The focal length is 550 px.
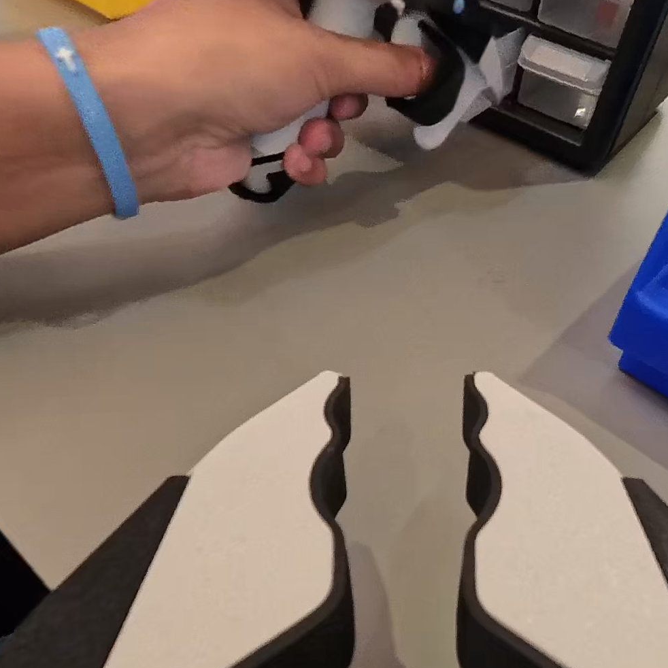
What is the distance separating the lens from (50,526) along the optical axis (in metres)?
0.19

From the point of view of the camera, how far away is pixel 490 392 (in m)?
0.11

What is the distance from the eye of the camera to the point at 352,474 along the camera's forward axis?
202mm

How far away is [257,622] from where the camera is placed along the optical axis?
6.6 cm

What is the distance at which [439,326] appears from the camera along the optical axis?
0.26m

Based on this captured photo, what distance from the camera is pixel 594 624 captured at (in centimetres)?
6.0

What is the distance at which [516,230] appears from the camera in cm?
31.2
